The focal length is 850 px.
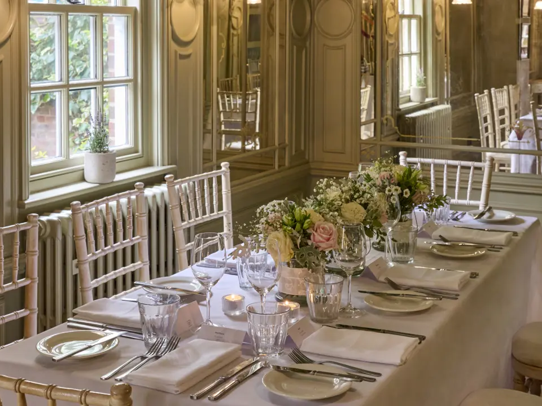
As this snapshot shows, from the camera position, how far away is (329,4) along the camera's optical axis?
5.32m

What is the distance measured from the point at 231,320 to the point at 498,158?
3.22 m

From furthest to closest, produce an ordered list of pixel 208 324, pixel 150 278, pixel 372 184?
pixel 150 278 → pixel 372 184 → pixel 208 324

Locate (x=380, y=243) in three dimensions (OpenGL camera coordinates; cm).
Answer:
(39, -14, -306)

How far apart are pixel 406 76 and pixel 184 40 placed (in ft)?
5.47

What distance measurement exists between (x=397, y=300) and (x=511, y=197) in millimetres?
2852

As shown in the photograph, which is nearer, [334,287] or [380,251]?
[334,287]

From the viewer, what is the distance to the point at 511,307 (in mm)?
2997

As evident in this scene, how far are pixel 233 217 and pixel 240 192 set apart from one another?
148 mm

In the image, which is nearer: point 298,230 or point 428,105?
point 298,230

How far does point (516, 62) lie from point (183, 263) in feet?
8.84

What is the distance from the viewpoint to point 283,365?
1.95m

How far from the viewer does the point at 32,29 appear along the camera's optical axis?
11.5 feet

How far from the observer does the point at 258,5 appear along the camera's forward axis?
15.9 feet

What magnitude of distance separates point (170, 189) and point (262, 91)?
1.83 metres

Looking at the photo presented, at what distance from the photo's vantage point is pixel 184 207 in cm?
340

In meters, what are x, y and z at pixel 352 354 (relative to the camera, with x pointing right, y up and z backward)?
(0.19, -0.35, -1.99)

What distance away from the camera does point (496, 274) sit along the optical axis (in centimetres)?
284

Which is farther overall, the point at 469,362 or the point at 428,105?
the point at 428,105

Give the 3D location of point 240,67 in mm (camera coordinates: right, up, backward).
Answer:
(-165, 744, -4687)

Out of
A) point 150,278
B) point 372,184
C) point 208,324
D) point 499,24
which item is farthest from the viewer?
point 499,24

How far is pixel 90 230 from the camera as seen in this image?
2793 mm

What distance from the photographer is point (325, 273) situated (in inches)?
92.4
